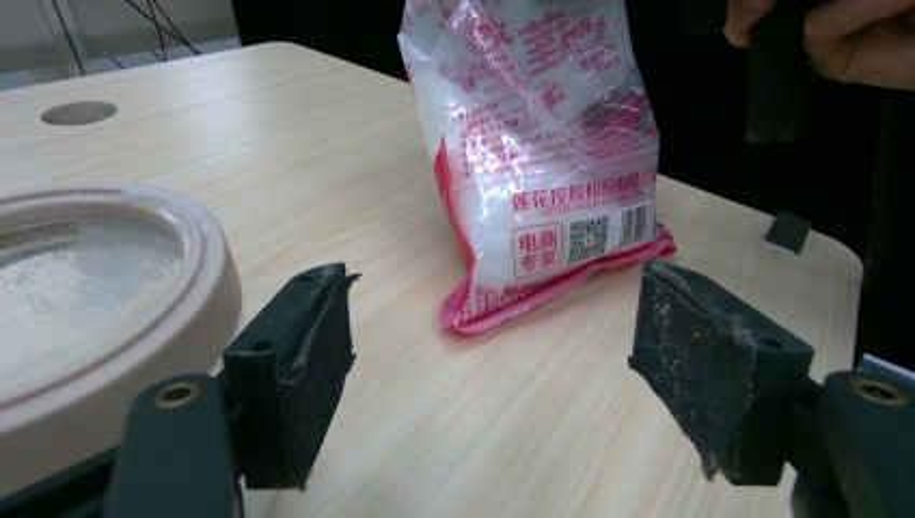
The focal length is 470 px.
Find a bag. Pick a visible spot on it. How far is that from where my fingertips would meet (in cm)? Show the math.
Where the fingertips would meet: pixel (497, 290), depth: about 11.4 cm
Bag: pixel (538, 139), depth: about 24.0 cm
Forward = object depth - fingertip depth = 24.0 - 11.4 = 12.6 cm
Right of the fingertips: about 3.2 cm
Down from the fingertips: about -6.9 cm
Total distance = sqrt(forward^2 + right^2 + down^2) = sqrt(12.6^2 + 3.2^2 + (-6.9)^2) = 14.7 cm
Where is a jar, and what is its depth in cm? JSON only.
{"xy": [106, 281], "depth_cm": 12.7}
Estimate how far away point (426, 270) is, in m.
0.251
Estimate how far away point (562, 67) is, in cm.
24.5
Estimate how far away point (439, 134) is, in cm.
23.7
